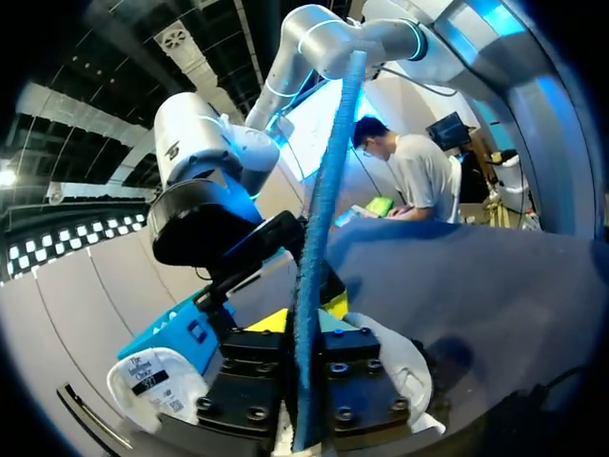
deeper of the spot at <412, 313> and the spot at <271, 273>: spot at <271, 273>
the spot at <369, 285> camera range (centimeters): 36
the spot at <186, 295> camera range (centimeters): 223
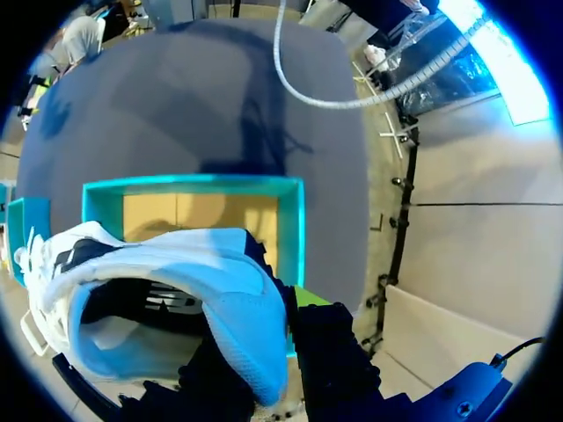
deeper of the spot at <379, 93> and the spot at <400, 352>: spot at <379, 93>
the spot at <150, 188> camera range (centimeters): 26
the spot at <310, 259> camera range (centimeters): 41
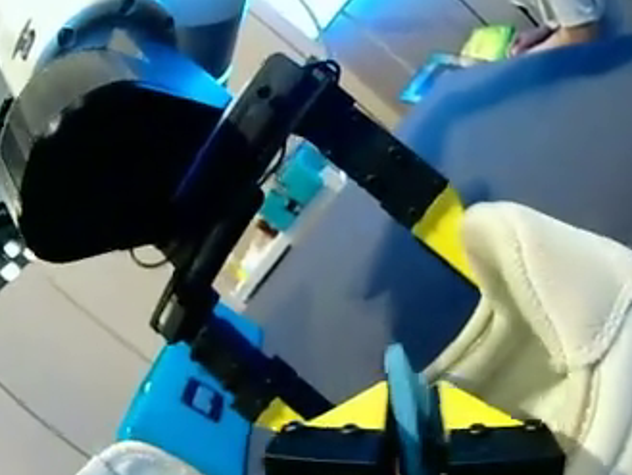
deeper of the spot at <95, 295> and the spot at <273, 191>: spot at <95, 295>
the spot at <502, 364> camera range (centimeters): 11
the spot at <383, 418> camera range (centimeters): 9
